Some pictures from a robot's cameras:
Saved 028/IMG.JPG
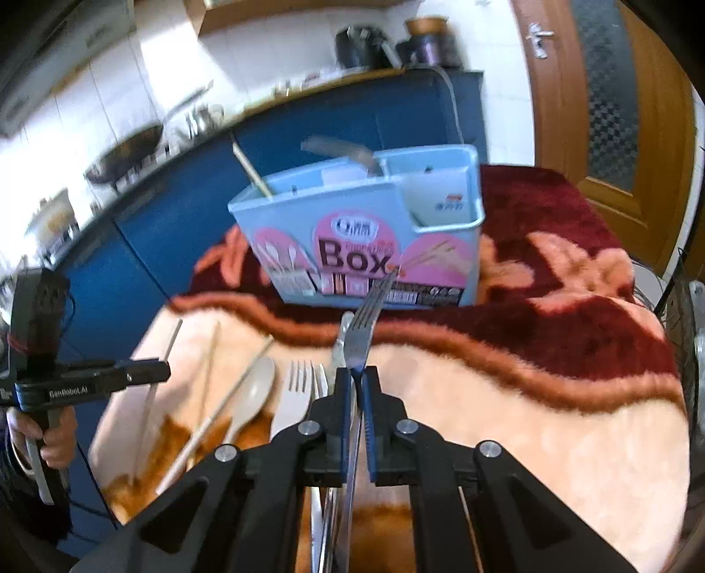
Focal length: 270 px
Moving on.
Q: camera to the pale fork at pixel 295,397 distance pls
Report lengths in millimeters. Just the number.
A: 176
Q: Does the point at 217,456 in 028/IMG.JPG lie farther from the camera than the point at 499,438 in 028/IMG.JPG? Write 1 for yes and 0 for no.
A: 0
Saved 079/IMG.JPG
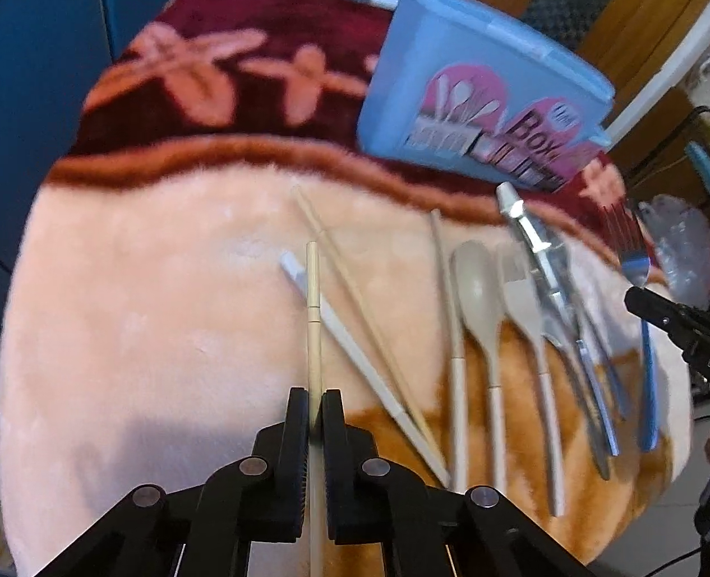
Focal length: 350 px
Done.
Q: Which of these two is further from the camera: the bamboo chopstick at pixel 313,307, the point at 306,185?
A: point at 306,185
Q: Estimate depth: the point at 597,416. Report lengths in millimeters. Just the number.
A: 181
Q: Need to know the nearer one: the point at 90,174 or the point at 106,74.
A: point at 90,174
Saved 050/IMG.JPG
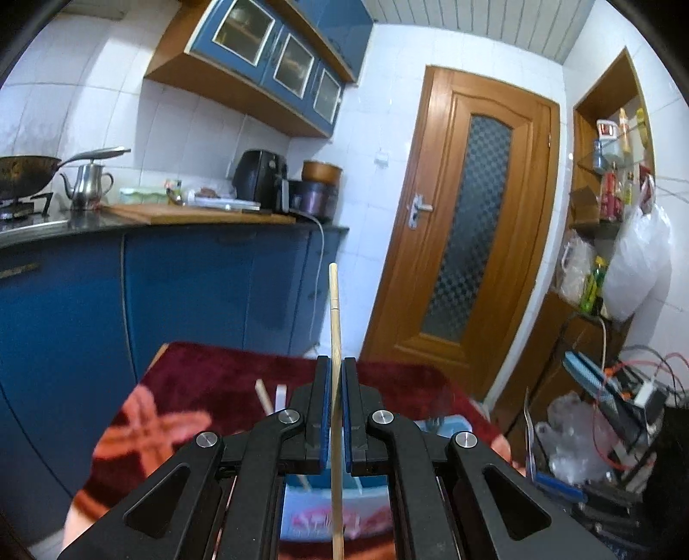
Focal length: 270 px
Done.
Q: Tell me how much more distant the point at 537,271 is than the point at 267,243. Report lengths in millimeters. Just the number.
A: 251
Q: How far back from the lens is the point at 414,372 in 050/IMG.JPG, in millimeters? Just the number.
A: 513
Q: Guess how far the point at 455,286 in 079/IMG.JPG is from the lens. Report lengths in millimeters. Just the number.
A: 177
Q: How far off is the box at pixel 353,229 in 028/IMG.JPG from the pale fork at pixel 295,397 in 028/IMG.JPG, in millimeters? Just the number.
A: 119
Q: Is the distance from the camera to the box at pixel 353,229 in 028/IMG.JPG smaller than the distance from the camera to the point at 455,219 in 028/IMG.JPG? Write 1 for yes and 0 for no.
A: 1
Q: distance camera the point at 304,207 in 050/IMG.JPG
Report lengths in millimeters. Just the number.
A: 1310
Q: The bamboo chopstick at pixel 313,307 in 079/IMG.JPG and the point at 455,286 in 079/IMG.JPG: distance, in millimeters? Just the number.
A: 78
